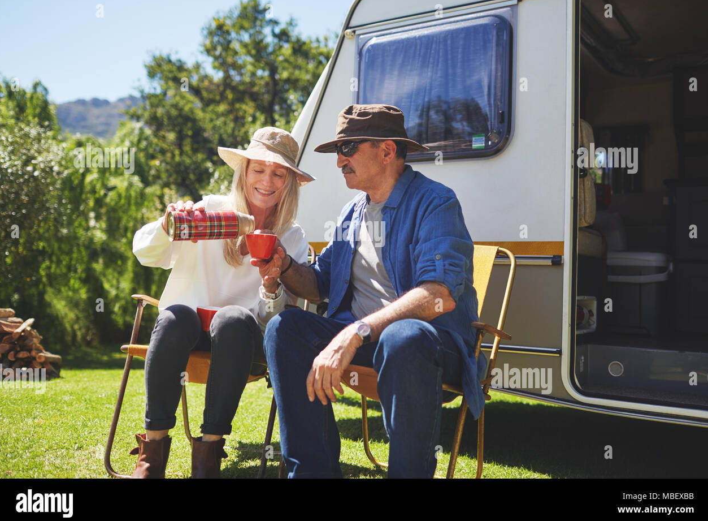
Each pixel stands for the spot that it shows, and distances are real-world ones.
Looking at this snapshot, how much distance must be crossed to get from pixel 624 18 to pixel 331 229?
8.39 ft

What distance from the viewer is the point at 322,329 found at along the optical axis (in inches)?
88.4

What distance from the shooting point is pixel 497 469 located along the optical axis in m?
3.08

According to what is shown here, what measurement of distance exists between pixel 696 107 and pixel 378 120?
11.7 feet

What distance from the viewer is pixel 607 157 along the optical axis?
524 centimetres

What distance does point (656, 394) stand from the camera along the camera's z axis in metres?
2.92

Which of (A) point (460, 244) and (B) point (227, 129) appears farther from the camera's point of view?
(B) point (227, 129)

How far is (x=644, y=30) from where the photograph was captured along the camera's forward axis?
451 centimetres

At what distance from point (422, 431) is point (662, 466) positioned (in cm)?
201

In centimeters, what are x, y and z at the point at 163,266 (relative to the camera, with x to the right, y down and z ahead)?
(-83, 3, 276)

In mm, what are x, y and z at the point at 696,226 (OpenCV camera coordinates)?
(2228, -221, 4094)

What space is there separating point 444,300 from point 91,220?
7.37m

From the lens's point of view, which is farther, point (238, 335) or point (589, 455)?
point (589, 455)

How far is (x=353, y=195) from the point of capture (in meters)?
3.57

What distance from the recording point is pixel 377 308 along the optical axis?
7.97 feet

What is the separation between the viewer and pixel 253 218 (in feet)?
8.04

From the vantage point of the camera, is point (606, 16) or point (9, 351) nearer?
point (606, 16)

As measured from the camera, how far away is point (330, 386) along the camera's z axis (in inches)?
75.7

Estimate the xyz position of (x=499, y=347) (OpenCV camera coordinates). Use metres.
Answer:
(0.71, 0.42, 3.07)

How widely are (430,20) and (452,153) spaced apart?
0.74 metres

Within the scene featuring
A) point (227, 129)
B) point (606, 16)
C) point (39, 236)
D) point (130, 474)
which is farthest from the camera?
point (227, 129)

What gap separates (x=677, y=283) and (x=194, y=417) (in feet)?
10.6

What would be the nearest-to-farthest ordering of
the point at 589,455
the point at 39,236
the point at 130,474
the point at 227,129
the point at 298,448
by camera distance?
the point at 298,448
the point at 130,474
the point at 589,455
the point at 39,236
the point at 227,129
